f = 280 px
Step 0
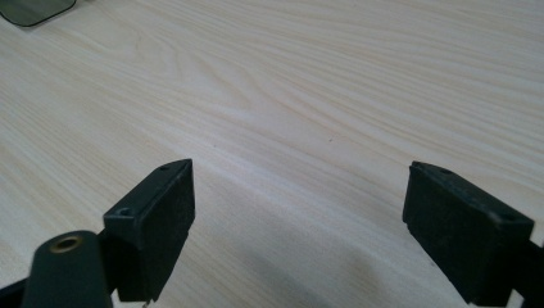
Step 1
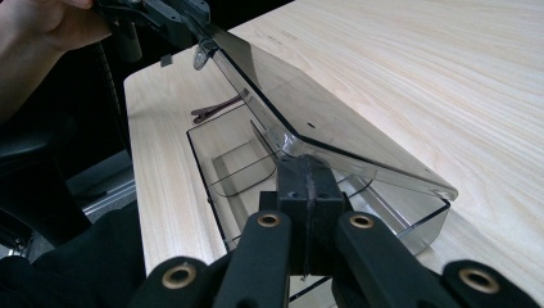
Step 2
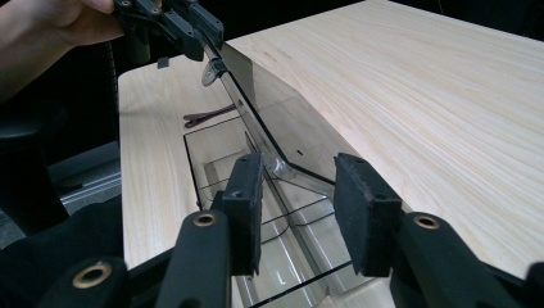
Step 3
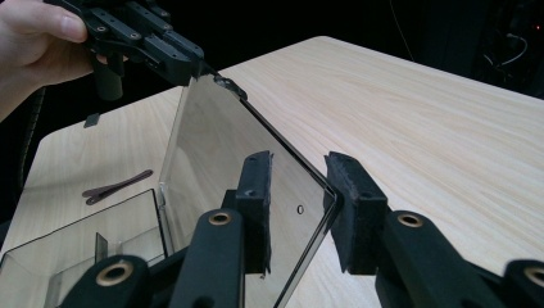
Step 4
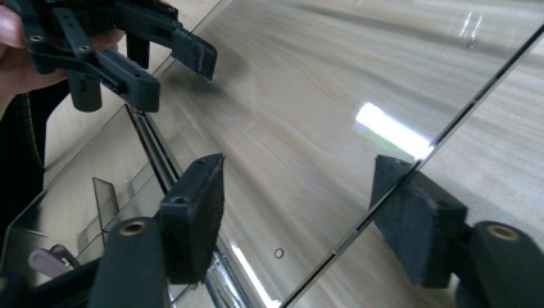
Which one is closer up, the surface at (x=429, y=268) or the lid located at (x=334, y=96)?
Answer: The surface at (x=429, y=268).
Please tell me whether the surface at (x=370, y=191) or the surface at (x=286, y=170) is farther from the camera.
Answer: The surface at (x=286, y=170).
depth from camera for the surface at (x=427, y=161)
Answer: About 11.8 cm.
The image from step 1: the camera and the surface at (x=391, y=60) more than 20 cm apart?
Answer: Yep.
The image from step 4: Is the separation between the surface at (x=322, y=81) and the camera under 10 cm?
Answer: Nope.
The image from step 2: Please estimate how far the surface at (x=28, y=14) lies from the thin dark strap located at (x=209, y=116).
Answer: About 20.6 cm.
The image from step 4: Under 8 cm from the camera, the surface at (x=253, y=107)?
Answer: Nope.
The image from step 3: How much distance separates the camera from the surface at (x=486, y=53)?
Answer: About 111.9 cm.
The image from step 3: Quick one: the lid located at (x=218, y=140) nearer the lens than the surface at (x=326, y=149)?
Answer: Yep.
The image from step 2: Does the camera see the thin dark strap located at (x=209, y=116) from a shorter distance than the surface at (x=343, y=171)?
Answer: Nope.
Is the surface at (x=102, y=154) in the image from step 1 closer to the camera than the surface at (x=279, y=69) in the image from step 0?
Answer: Nope.
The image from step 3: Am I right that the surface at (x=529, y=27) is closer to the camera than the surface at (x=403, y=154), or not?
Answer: Nope.
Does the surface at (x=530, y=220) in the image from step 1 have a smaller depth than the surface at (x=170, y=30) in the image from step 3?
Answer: Yep.
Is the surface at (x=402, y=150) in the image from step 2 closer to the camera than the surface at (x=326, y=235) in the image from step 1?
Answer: Nope.
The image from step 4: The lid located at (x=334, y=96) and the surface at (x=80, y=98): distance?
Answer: About 22.2 cm.
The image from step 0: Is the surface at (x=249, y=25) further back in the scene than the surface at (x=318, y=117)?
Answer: Yep.
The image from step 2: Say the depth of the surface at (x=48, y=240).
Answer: About 31.1 cm.
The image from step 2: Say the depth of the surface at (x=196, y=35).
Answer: About 22.1 cm.
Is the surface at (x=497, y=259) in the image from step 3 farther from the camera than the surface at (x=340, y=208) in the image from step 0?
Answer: Yep.
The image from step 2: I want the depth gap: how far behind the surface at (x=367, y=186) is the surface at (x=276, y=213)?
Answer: About 16.8 cm.
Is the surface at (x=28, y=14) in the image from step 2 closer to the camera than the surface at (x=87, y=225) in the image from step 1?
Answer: Yep.
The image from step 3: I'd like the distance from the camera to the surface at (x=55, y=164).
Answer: About 40.2 cm.
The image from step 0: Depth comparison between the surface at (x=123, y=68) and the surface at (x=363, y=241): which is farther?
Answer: The surface at (x=123, y=68).
